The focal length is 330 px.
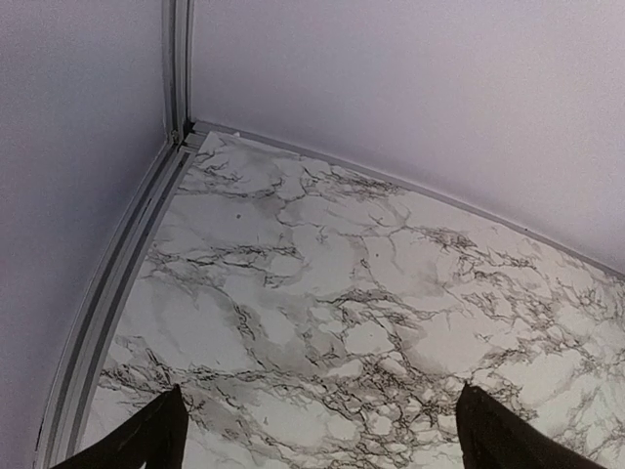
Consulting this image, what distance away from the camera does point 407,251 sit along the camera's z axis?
0.432 meters

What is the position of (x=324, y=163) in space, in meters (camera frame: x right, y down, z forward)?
(0.009, -0.113, 0.473)

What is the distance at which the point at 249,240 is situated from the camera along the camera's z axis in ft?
1.246

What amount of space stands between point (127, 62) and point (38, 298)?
25.8 cm

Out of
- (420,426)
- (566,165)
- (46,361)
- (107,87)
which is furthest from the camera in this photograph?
(566,165)

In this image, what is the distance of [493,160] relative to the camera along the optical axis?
0.456 meters

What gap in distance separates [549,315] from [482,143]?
303mm

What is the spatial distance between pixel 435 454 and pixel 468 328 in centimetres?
16.9

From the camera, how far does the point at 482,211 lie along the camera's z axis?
524mm

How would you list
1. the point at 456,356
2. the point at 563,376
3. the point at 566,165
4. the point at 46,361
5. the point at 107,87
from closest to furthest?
the point at 46,361 < the point at 107,87 < the point at 456,356 < the point at 563,376 < the point at 566,165

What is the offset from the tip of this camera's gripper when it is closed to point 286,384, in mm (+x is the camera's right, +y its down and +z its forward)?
(-33, 90, 216)

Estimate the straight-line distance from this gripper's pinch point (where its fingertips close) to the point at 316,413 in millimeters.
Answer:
240

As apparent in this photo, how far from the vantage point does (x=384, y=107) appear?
1.383ft

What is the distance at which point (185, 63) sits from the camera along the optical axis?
1.257 ft

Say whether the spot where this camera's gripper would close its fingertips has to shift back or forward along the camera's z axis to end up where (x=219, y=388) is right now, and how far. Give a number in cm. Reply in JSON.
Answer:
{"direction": "forward", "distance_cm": 19.7}

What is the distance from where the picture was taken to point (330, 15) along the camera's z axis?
324 millimetres

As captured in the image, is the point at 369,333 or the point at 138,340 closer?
the point at 138,340

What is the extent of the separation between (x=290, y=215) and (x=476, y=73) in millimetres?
303

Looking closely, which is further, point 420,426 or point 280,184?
point 280,184

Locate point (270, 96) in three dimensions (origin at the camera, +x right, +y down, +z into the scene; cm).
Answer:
(-6.7, -20.3, 43.1)

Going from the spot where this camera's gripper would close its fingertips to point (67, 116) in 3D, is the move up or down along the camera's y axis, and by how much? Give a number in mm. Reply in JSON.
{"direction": "up", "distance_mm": 162}

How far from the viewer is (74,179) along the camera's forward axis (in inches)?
9.96

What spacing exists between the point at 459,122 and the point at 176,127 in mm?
414

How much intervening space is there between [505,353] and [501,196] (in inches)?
10.55

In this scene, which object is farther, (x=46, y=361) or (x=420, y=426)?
(x=420, y=426)

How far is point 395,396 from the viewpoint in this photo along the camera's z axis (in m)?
0.329

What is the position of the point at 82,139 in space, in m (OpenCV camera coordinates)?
(-0.225, -0.097, 0.249)
